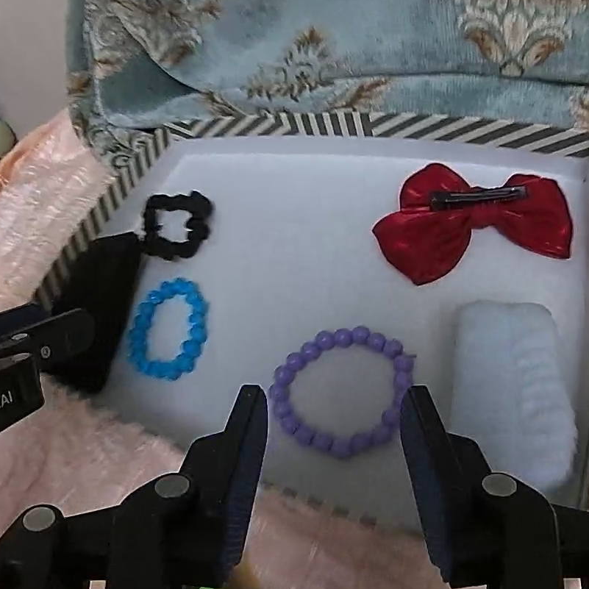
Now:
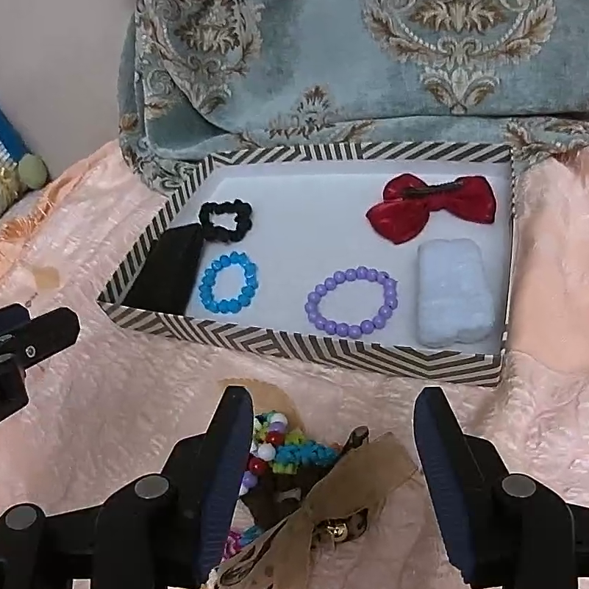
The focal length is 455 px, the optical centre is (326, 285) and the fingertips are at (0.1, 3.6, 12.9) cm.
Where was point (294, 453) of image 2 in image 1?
out of view
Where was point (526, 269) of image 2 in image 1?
out of view
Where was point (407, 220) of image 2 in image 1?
[437, 245]
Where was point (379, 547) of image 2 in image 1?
out of view
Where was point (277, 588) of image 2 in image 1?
out of view
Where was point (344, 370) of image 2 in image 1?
[321, 512]
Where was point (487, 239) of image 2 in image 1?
[559, 284]
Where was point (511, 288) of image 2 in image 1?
out of view
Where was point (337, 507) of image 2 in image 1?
out of view
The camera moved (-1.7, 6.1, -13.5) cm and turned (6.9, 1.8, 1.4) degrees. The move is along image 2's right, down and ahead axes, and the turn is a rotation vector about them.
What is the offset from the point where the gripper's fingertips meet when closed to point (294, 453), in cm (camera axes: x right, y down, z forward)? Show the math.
In image 1: out of view, so can't triangulate
Depth ≈ 23.1 cm
Right of the camera ≈ -1.7 cm
Down from the camera ≈ 9.0 cm
Offset = (right, down, depth) − fingertips = (-1.7, 9.0, 23.1) − (0.1, 3.6, 12.9) = (-1.8, 5.4, 10.2) cm
Between the fingers? no
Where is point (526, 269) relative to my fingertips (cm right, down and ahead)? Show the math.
In image 1: out of view, so can't triangulate
Depth ≈ 29.8 cm
Right of the camera ≈ 14.1 cm
Down from the camera ≈ -1.1 cm
Offset = (right, down, depth) − fingertips = (14.1, -1.1, 29.8) − (0.1, 3.6, 12.9) = (14.0, -4.7, 16.9) cm
Between the fingers? no
